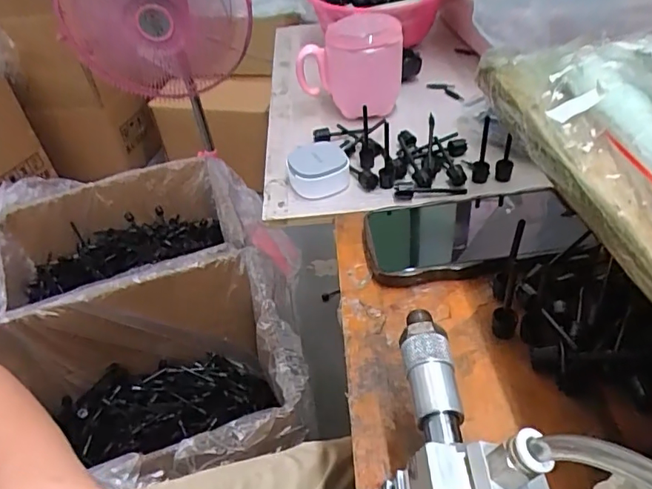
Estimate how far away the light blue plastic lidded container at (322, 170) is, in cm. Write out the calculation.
Opposite edges: (287, 170), (349, 170)
True size ≈ 5.8 cm
Size in pixels = 349 - 287 = 62 px
Focal length ≈ 510 px
Depth = focal length * true size / size in pixels = 510 * 5.8 / 62 = 47.7 cm
